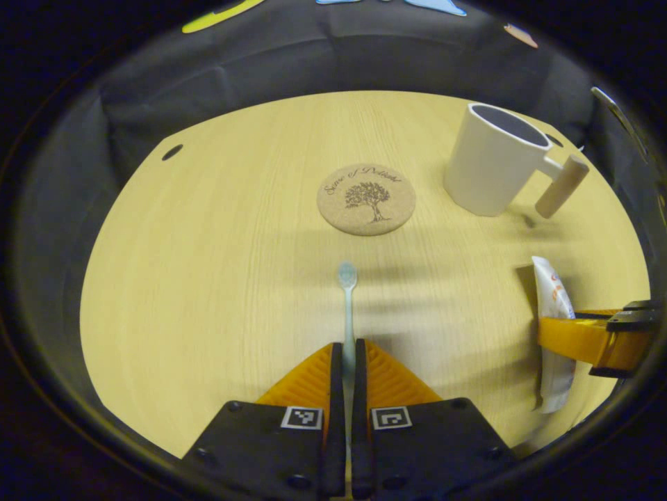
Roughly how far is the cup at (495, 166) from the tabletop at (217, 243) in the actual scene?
A straight line from the cup at (495, 166) to the tabletop at (217, 243) would be 0.269 metres long.
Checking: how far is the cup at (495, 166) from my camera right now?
From the lens, the cup at (495, 166) is about 0.133 metres away.
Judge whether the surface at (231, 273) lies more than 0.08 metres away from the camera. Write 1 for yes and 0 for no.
1
